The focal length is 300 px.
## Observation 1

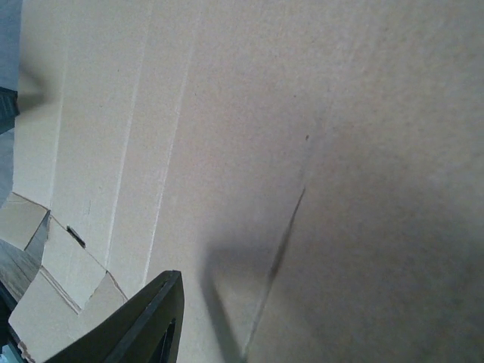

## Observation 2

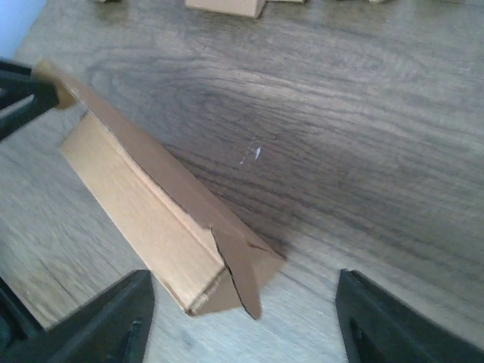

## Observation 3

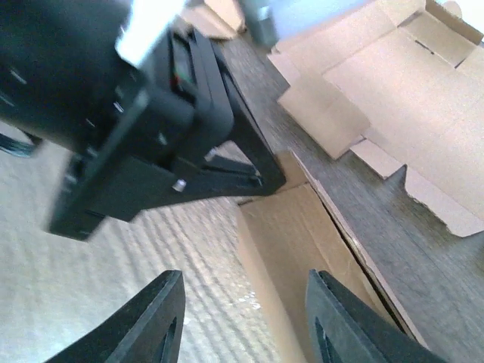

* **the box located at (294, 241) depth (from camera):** 0.163 m
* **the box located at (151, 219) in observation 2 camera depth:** 0.184 m
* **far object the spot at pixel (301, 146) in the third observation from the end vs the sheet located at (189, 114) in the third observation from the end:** the sheet located at (189, 114) in the third observation from the end
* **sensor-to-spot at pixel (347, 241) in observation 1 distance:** 0.102 m
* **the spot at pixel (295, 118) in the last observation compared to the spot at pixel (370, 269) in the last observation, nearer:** the spot at pixel (370, 269) in the last observation
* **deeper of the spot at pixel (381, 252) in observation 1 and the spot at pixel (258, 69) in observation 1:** the spot at pixel (258, 69) in observation 1
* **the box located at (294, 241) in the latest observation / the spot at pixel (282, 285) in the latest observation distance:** 0.024 m
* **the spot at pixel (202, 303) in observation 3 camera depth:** 0.237 m
